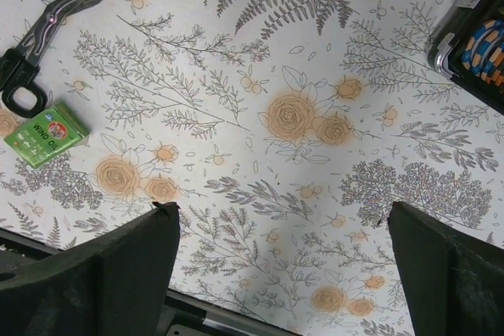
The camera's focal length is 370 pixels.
| required jaw opening for the green packet | 3.4 cm. |
| true length of the green packet | 6.0 cm. |
